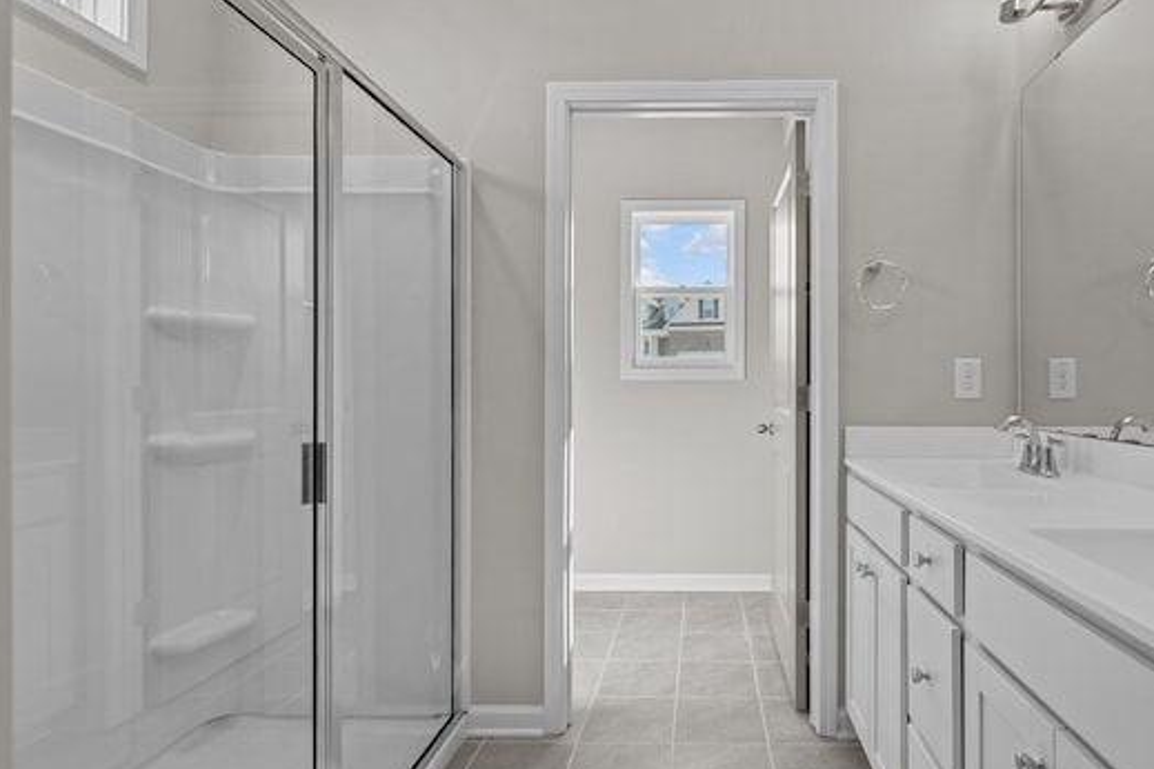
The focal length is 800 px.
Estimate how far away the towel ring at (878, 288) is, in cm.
245.3
